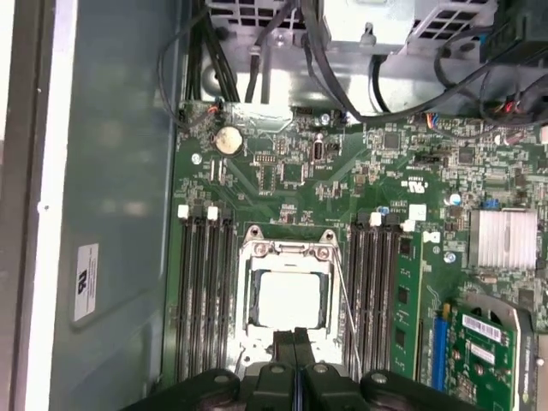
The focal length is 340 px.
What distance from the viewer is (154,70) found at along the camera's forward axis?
0.209 m

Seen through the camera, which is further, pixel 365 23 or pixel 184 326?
pixel 184 326

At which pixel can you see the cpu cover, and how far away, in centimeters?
(287,250), 24.6 centimeters

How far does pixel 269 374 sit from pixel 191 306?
15.7 cm

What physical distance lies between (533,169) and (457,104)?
7.5 centimetres

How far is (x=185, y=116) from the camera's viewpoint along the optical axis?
24.8cm

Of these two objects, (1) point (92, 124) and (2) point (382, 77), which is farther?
(2) point (382, 77)

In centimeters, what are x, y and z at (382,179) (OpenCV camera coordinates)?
(8.3, -2.2, 25.6)

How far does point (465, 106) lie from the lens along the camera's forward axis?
271 mm

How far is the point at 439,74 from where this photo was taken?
24.6cm

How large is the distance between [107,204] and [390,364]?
0.219 metres

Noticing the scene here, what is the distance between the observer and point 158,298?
9.43 inches

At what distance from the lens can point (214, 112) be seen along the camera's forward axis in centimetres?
24.0

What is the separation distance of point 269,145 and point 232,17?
3.93 inches

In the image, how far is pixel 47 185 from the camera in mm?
102

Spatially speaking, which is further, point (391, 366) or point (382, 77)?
point (382, 77)

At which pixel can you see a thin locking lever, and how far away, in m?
[346,297], 0.248 m

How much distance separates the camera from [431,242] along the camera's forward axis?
0.839 feet

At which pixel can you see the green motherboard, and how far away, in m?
(282,180), 0.254 m

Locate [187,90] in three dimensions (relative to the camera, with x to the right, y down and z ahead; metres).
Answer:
(-0.066, -0.094, 0.267)
